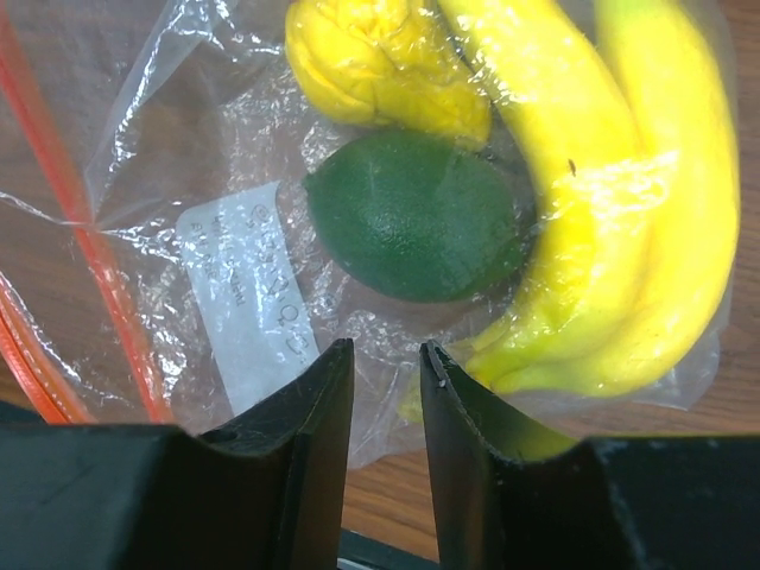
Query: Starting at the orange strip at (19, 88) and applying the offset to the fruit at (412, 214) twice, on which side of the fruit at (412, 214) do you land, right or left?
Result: Right
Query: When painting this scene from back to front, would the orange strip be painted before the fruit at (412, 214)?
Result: Yes
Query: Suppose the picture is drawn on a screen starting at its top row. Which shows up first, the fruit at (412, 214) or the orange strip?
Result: The orange strip
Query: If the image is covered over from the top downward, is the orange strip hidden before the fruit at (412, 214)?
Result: Yes
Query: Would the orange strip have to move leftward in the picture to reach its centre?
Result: No
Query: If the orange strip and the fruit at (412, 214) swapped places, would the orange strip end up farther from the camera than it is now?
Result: No
